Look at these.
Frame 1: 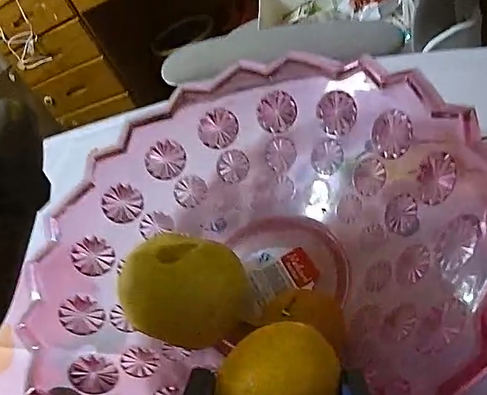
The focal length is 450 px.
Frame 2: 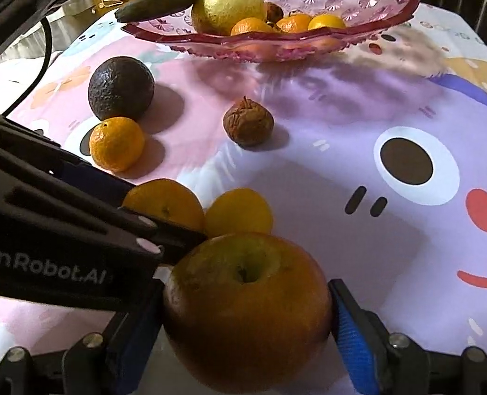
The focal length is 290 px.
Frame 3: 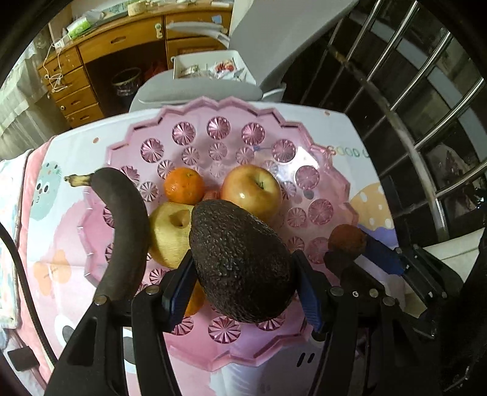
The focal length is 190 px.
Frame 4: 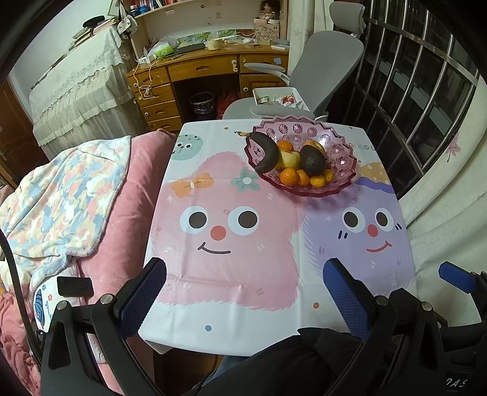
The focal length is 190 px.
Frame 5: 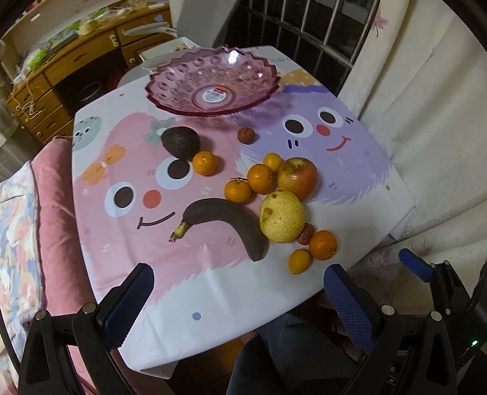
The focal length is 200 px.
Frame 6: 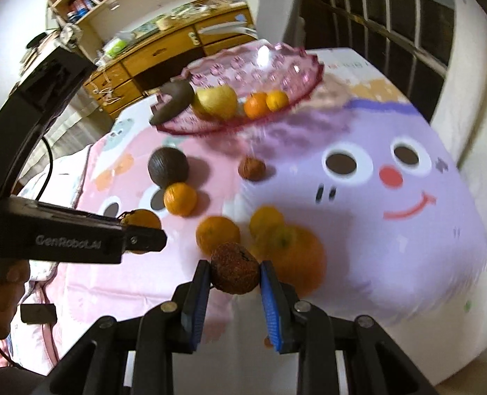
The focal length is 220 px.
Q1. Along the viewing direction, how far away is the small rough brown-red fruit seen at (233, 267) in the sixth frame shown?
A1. 114 millimeters.

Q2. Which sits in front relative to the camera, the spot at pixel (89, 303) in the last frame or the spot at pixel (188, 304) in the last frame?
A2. The spot at pixel (188, 304) in the last frame.

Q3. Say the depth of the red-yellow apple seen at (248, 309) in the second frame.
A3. 82 millimeters.

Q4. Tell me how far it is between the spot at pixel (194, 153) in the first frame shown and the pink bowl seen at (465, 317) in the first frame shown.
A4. 214 millimeters.

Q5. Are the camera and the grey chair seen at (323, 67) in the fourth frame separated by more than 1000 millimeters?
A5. No.

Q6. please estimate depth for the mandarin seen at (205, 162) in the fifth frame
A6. 312 millimeters.

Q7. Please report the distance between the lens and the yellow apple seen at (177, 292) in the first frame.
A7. 215 millimeters.

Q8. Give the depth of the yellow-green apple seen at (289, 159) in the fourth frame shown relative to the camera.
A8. 402 millimeters.

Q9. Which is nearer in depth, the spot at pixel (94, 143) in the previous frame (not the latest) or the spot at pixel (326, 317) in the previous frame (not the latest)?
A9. The spot at pixel (94, 143) in the previous frame (not the latest).

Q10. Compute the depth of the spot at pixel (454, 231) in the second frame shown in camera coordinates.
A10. 139 millimeters.

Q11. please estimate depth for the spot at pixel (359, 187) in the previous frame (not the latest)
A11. 351 millimeters.

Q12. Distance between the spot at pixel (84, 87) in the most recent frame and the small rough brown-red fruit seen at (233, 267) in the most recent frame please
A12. 1602 millimeters.

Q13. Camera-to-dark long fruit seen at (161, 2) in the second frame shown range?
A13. 190 millimeters.

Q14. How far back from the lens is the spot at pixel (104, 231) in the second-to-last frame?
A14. 288 millimeters.

